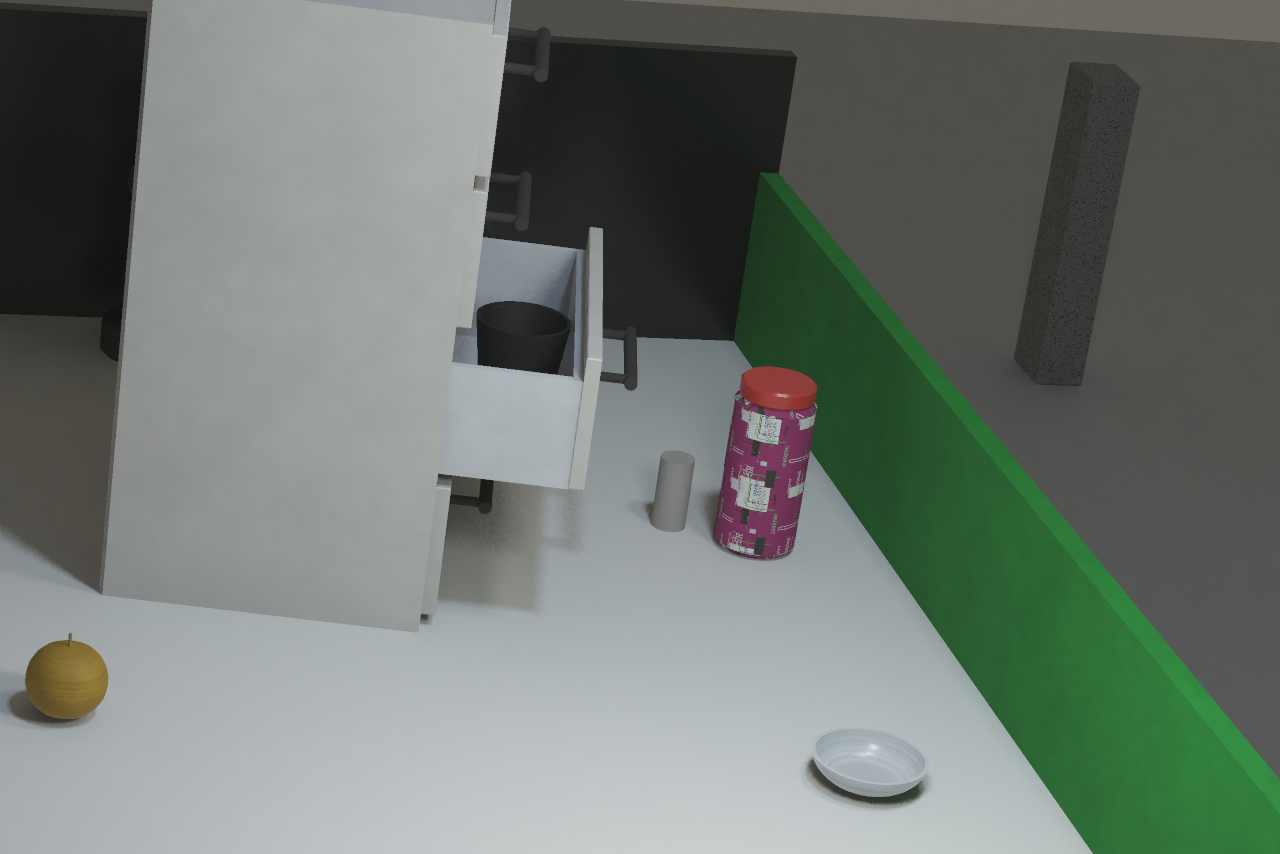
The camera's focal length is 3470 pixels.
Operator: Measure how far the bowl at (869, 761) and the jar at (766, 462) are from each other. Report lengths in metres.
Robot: 0.37m.
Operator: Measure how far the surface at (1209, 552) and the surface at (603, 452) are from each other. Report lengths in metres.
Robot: 2.13m.
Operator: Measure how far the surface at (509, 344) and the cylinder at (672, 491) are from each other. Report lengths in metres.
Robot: 0.27m.
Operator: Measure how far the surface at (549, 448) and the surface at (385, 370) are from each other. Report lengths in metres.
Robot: 0.15m.
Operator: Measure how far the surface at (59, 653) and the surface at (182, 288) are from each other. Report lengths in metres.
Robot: 0.30m.
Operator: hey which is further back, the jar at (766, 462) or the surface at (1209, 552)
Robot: The surface at (1209, 552).
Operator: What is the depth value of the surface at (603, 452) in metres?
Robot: 3.14m.
